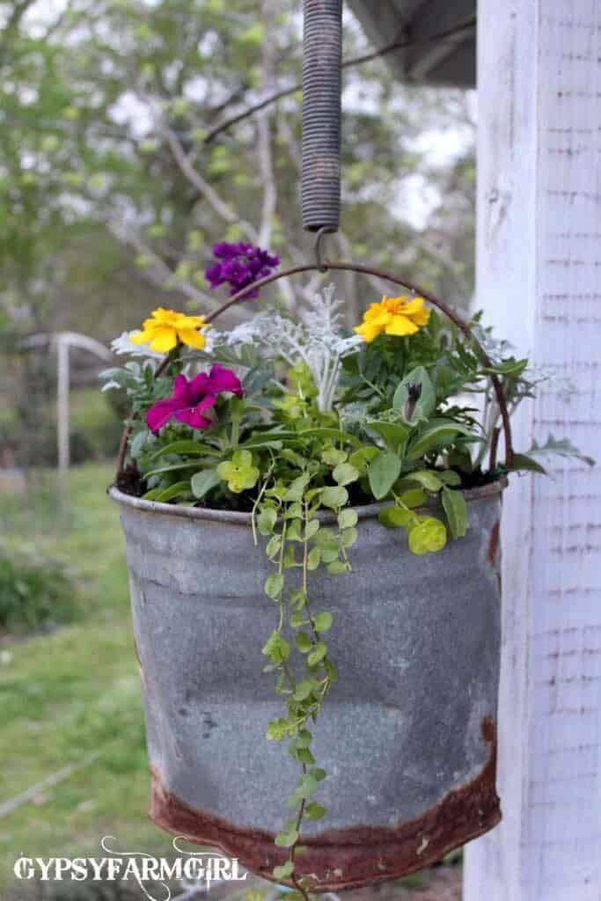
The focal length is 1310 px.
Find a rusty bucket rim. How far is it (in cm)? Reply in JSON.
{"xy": [246, 516], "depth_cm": 93.3}
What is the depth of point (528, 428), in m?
1.154
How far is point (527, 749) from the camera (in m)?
1.163
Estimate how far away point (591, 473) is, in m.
1.163
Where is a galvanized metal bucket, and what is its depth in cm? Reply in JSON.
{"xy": [367, 717], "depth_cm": 96.2}
